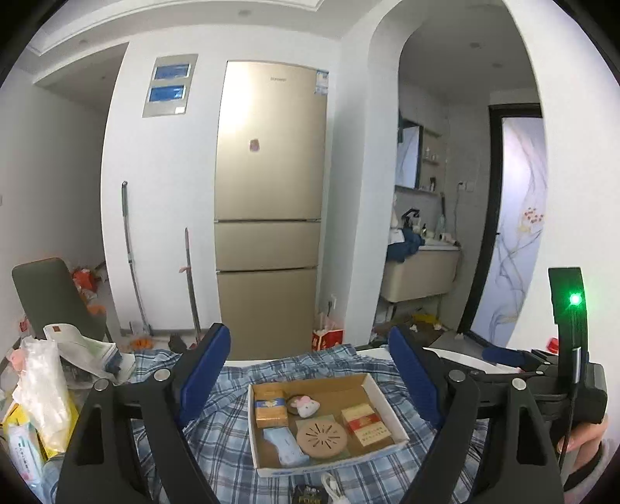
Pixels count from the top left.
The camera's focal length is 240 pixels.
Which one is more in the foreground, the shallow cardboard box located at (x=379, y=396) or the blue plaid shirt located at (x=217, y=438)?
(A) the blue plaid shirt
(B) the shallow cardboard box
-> A
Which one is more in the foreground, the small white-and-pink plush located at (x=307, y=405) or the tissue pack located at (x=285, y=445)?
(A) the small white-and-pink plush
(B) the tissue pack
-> B
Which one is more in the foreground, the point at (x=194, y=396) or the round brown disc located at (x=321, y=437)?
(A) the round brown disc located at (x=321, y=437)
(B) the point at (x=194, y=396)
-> B
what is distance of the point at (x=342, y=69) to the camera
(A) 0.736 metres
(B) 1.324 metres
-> B
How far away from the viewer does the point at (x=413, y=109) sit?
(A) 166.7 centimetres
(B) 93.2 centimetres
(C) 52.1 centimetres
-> A
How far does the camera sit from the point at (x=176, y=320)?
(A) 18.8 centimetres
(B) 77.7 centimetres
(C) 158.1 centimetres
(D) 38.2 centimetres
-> C
